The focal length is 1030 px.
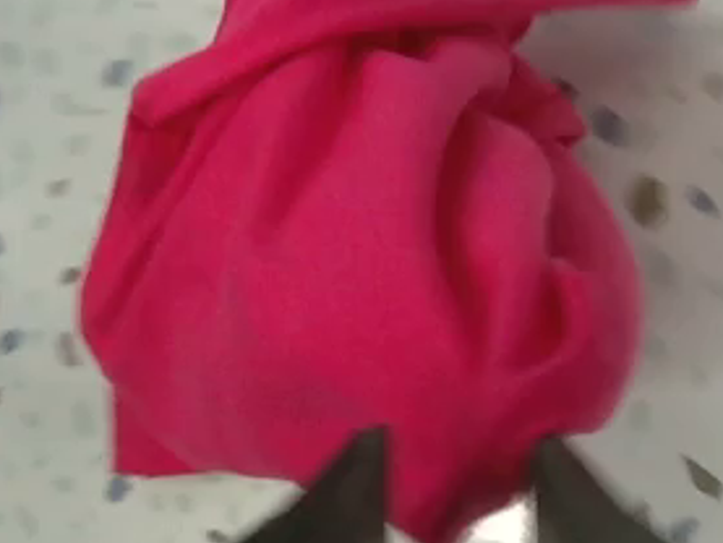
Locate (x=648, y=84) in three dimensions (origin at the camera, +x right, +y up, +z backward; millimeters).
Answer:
(106, 68, -372)

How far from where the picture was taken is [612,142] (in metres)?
0.38

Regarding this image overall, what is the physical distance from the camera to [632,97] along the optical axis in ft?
1.23

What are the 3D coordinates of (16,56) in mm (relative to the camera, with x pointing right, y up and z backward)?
(-172, 108, -542)

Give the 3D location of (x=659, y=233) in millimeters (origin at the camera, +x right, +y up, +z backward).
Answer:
(108, 14, -366)

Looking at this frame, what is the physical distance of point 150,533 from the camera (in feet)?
1.57

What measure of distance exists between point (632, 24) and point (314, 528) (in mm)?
316

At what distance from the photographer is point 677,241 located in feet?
1.19

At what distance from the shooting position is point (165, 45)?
49.1 cm

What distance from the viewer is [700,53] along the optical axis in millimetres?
363

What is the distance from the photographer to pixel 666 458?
359 millimetres

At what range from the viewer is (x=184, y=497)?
18.47 inches

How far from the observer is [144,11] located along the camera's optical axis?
499 mm
